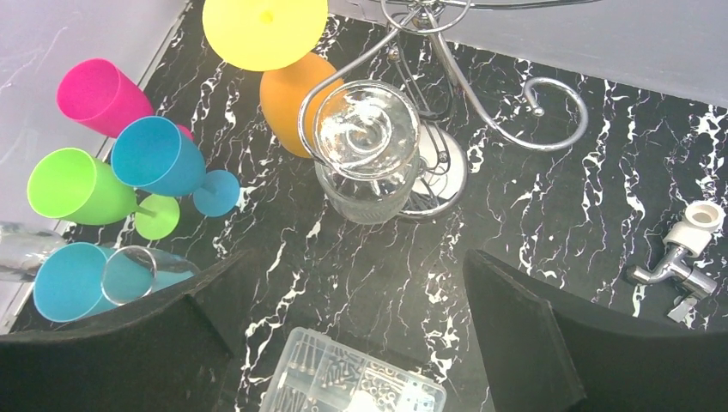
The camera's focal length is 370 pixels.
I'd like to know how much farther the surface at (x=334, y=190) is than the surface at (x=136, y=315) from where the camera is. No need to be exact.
About 15 centimetres
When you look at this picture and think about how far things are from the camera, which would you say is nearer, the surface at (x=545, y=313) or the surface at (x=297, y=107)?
The surface at (x=545, y=313)
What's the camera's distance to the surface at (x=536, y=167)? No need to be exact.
About 52 centimetres
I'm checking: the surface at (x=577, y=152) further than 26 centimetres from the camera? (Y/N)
Y
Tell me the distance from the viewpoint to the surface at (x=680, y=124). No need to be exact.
About 51 centimetres
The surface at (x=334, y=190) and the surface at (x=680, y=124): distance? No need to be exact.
About 55 centimetres
